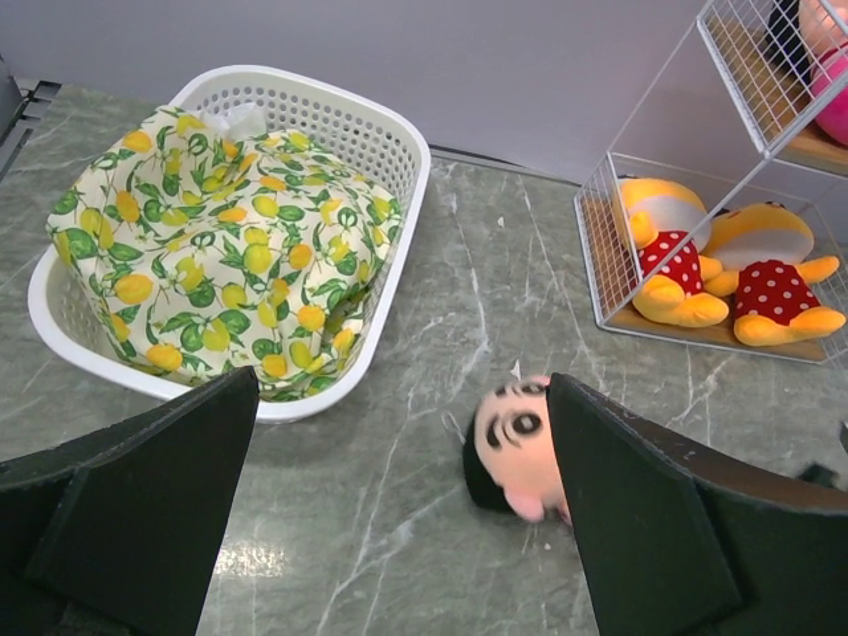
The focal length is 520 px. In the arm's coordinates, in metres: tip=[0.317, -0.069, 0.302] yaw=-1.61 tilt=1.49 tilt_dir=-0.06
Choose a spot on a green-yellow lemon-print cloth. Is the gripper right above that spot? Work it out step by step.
Green-yellow lemon-print cloth: pixel (219, 255)
Where the gripper would land: (311, 560)
Gap right in the picture ≈ -0.102 m
Gap up in the picture ≈ 0.187 m
Picture right, in the arm's axes = (cos(yaw), sin(yaw)) = (cos(-1.61), sin(-1.61)) = (-0.039, -0.999)
Picture up, in the arm's axes = (-sin(yaw), cos(yaw)) = (0.999, -0.039)
Move = gap right × picture right + gap up × picture up = -0.102 × (-0.039, -0.999) + 0.187 × (0.999, -0.039) = (0.191, 0.095) m
New position = tip + move = (0.317, -0.069) + (0.191, 0.095) = (0.508, 0.026) m
Length of the move = √(0.191² + 0.095²) = 0.213 m
Lined up (within 0.02 m)? 0.213 ≥ 0.02, so no
